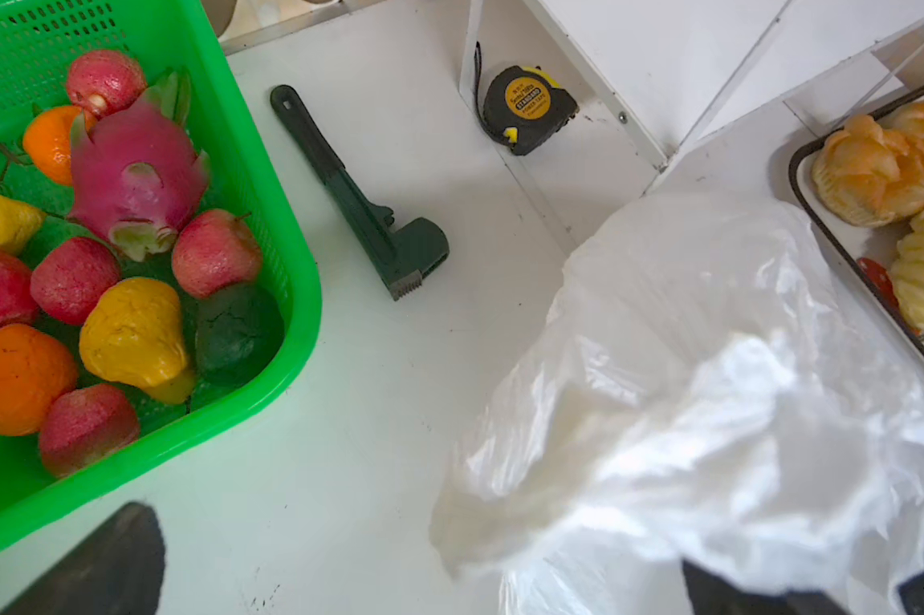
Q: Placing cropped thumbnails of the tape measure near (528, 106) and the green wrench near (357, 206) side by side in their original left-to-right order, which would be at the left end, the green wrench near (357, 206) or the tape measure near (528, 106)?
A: the green wrench
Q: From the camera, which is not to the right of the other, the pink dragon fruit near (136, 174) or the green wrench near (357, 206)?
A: the pink dragon fruit
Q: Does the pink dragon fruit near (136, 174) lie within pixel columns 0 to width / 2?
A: yes
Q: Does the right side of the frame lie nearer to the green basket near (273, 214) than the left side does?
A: no
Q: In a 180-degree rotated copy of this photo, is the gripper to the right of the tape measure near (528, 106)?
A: yes
